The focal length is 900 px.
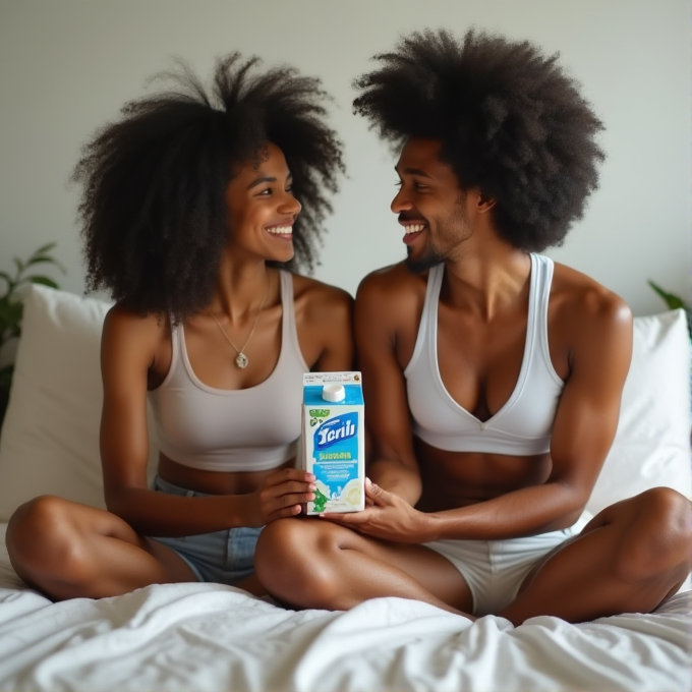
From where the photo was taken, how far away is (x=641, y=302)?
2328mm

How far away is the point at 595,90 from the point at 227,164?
3.39 feet

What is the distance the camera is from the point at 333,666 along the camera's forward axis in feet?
3.74

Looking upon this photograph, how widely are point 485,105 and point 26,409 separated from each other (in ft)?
3.86

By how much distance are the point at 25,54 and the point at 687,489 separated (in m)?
1.87

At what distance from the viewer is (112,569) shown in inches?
56.9

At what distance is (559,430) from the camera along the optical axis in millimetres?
1589

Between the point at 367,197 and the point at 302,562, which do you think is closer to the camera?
the point at 302,562

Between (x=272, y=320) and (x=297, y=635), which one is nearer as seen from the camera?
(x=297, y=635)

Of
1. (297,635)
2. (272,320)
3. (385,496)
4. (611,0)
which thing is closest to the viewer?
(297,635)

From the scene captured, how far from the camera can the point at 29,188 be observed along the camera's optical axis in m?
2.30

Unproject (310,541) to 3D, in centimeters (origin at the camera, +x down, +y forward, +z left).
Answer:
(30, 139, 5)

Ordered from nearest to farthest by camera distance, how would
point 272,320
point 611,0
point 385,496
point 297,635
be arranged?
point 297,635, point 385,496, point 272,320, point 611,0

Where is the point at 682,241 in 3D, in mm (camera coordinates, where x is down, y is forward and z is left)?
(-265, 2287, -855)

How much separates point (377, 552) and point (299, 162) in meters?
0.80

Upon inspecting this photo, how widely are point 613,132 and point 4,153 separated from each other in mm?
1529

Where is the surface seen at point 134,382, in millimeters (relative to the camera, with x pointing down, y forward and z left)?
(66, 1646, 386)

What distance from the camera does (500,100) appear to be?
1549 mm

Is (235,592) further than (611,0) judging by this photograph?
No

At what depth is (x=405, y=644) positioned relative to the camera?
1.21 m

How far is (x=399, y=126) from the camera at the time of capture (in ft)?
5.49

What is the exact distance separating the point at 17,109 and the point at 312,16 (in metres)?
0.78

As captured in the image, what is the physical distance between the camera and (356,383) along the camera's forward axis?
4.49ft
